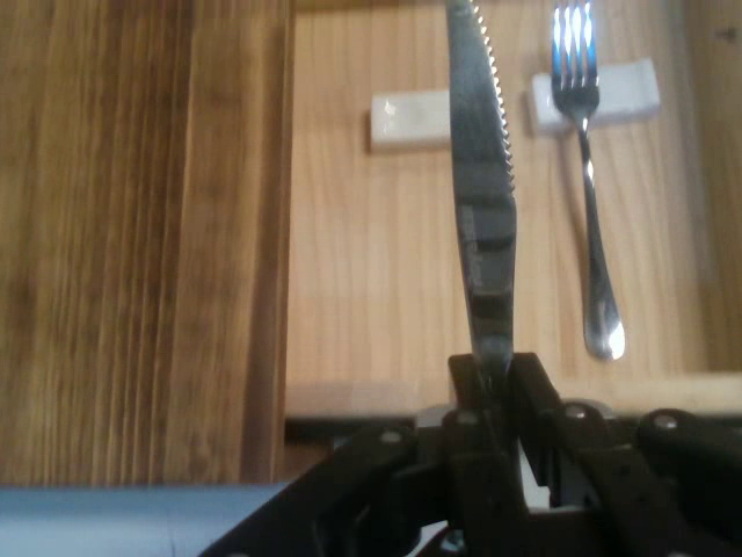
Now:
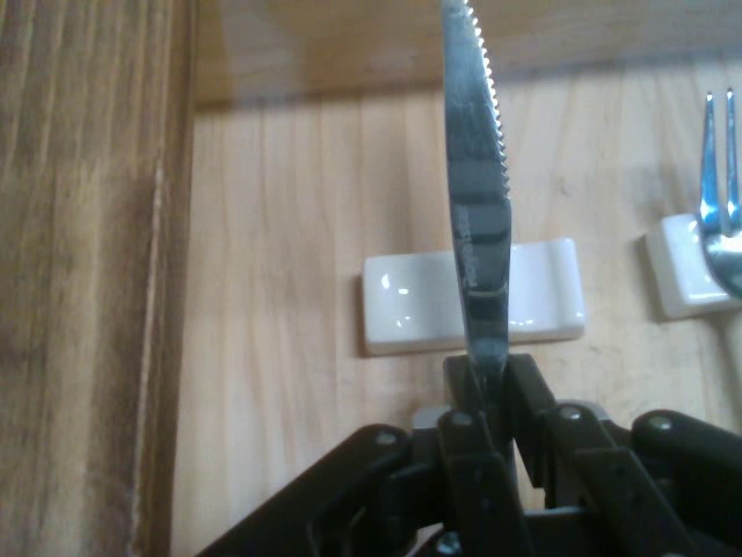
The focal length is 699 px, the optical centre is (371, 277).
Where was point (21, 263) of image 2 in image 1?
[226, 65]
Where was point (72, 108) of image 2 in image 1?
out of view
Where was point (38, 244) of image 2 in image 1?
[233, 56]
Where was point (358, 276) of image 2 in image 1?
[368, 109]
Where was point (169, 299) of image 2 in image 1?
[290, 84]
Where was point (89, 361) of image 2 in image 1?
[260, 105]
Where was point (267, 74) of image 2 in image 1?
out of view
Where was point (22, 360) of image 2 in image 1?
[230, 104]
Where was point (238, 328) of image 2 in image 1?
[298, 138]
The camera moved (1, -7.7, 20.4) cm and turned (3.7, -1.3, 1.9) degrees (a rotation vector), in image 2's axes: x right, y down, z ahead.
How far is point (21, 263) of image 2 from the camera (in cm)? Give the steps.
In image 1: (226, 65)
Lens distortion: small
Without the rotation = (226, 65) rotated by (-3.7, 1.3, -1.9) degrees = (239, 119)
Disparity in x = 239 - 21 = 218 px
Pixels from centre = 239 - 371 = -132 px
Depth = (focal length * move right - pixels from centre * move ahead) / disparity = (699 * 1 - (-132) * 20.4) / 218 = (699 - (-2692.8)) / 218 = 3391.8 / 218 = 15.6 cm
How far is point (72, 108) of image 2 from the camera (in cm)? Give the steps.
In image 1: out of view, so can't triangulate
Estimated depth ~ 16.5 cm
